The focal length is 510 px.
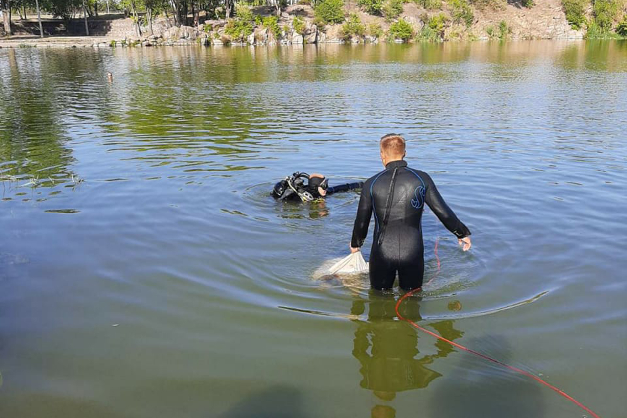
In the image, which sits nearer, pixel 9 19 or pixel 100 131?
pixel 100 131

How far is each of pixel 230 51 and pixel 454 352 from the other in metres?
62.4

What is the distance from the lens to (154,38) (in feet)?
246

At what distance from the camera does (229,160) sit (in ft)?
43.0

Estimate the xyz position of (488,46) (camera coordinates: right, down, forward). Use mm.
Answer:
(23580, -21959, 69000)

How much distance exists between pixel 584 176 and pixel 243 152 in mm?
8420

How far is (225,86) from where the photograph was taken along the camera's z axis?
29.0 meters

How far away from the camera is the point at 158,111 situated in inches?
827

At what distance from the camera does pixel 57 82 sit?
101ft

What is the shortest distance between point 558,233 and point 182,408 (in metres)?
6.44

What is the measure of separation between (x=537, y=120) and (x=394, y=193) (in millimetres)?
14745

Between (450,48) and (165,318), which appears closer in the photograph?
(165,318)

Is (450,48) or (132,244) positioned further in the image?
(450,48)

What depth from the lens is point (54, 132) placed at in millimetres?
16672

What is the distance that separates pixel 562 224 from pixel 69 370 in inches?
295

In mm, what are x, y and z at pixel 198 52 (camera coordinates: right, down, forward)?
(-13502, -18340, 59938)

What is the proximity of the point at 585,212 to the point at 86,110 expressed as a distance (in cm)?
1904

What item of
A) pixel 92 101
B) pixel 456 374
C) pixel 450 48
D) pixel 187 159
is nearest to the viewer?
pixel 456 374

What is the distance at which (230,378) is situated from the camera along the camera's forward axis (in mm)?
4469

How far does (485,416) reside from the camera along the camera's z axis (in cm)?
395

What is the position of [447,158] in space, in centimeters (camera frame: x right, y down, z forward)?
(348, -132, 1329)

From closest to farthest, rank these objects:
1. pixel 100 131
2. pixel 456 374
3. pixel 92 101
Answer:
pixel 456 374
pixel 100 131
pixel 92 101

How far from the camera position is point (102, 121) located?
737 inches
